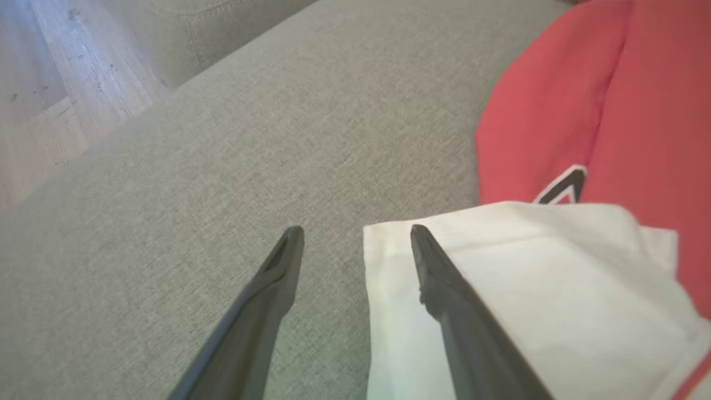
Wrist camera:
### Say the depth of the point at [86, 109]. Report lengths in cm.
68.5 centimetres

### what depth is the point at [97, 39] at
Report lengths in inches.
31.1 inches

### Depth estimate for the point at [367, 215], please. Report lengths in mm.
136 millimetres

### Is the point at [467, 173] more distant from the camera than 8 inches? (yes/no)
no

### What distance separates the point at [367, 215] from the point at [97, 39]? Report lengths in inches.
46.0 inches

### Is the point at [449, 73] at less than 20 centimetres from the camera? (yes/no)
yes

